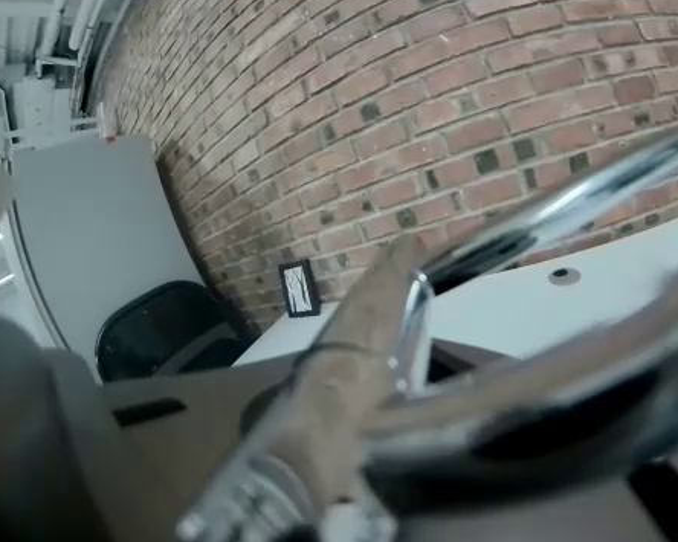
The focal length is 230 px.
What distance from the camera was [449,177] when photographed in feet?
1.236

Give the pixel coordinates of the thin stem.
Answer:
(342, 382)

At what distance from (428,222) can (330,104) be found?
326 millimetres

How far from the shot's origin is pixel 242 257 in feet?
2.515

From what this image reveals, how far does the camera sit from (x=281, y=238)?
64.4cm

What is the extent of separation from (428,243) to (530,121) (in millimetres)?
317

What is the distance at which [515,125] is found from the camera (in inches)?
10.82

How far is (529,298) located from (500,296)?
0.053 m

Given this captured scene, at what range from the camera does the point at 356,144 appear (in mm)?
427

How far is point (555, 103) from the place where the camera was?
219 mm

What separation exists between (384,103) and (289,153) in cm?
25.4

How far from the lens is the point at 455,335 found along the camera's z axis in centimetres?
34.0

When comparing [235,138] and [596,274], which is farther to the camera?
[235,138]

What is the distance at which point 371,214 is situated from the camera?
490mm

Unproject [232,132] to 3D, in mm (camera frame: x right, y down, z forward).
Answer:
(-309, -362, 557)

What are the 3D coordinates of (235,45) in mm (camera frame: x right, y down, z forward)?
(-315, -567, 431)

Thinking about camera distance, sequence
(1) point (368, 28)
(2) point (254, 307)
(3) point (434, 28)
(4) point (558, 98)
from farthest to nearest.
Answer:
(2) point (254, 307), (1) point (368, 28), (3) point (434, 28), (4) point (558, 98)

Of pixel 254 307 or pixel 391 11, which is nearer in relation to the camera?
pixel 391 11
